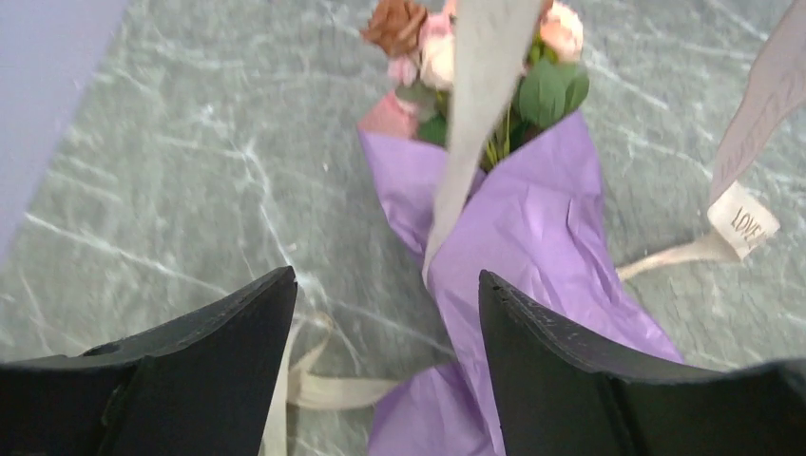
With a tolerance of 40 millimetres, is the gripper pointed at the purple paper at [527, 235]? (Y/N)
N.
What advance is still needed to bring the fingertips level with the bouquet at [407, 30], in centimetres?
22.0 centimetres.
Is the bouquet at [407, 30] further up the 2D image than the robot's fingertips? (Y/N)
Y.
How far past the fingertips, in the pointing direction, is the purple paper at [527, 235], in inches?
2.6 inches.
